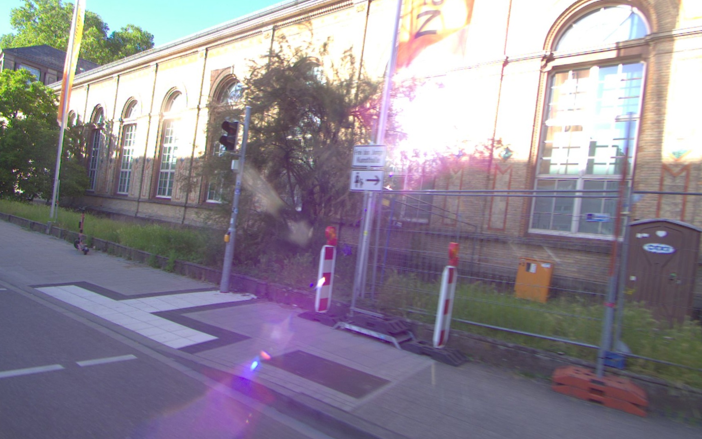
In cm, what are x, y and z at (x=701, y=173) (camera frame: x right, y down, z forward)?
(725, -90, 841)

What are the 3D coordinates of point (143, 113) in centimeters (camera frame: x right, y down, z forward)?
(-1220, -598, 2373)

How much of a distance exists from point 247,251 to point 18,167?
20426 mm

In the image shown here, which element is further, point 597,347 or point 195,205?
point 195,205

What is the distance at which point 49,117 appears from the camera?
2680 centimetres

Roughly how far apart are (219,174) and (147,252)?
307 cm

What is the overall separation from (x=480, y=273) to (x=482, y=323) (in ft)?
18.0

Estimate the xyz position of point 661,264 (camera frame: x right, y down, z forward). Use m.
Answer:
(5.69, 0.79, 7.39)

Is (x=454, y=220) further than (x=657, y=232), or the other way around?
(x=454, y=220)

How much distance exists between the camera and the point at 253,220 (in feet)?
27.6

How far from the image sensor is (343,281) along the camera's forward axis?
27.6ft

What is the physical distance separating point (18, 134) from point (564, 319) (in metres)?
27.8

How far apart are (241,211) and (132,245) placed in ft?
15.4

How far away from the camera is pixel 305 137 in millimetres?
8947

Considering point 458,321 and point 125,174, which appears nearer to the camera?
point 458,321

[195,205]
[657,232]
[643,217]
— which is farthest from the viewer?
[195,205]

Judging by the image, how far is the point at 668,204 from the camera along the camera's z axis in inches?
343

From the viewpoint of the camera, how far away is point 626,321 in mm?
5487

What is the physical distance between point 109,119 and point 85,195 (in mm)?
5103

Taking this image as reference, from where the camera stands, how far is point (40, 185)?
22.7 metres

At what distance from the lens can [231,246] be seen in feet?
25.2

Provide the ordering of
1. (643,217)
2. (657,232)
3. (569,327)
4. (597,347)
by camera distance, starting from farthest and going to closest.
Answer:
(643,217) > (657,232) > (569,327) > (597,347)

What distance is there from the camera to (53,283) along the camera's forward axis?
7.36 metres
